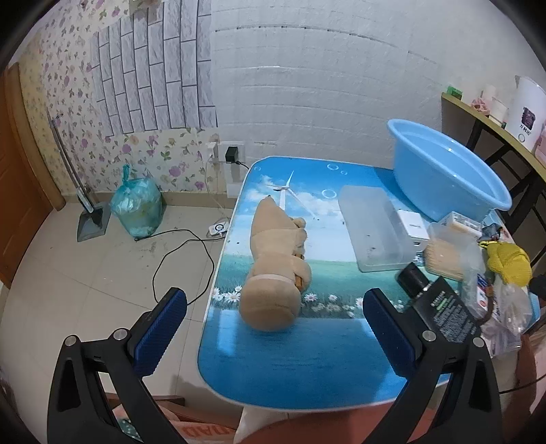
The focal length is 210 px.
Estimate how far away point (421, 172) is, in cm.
22.2
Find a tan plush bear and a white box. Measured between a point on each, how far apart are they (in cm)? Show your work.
Tan plush bear: at (275, 269), depth: about 14.8 cm
White box: at (412, 223), depth: about 21.0 cm
Offset across the image: about 16.6 cm
Depth offset = 21.0 - 14.8 = 6.2 cm
Total distance = sqrt(offset across the image^2 + depth offset^2) = sqrt(16.6^2 + 6.2^2) = 17.7 cm
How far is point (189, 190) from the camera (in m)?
1.007
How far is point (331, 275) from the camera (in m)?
0.195
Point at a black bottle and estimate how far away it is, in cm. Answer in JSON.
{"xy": [440, 306], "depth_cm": 13.8}
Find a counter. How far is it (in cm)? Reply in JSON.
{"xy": [306, 369], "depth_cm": 13.4}
